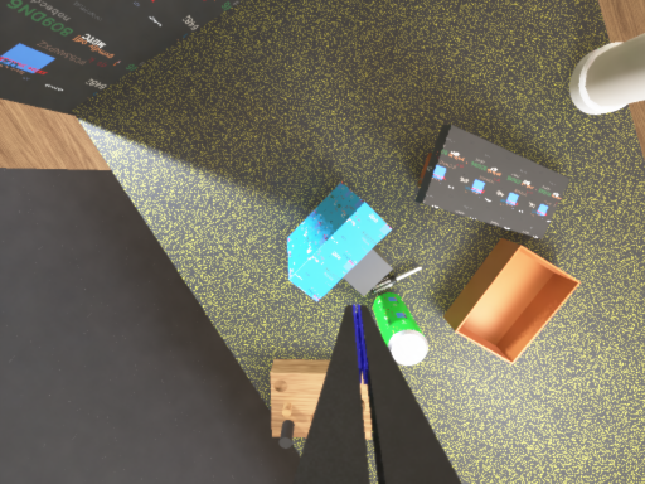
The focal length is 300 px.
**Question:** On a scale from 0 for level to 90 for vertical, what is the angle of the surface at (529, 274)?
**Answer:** 0 deg

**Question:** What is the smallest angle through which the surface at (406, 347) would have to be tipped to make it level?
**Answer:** 0 deg

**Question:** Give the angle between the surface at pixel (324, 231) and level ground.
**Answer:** 79 deg

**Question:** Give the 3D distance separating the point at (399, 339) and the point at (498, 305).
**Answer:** 24.0 centimeters

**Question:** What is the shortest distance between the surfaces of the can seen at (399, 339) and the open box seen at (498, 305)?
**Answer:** 7.2 centimeters

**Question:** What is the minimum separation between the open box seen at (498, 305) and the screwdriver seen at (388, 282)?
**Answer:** 8.6 centimeters

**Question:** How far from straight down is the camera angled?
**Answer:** 13 deg

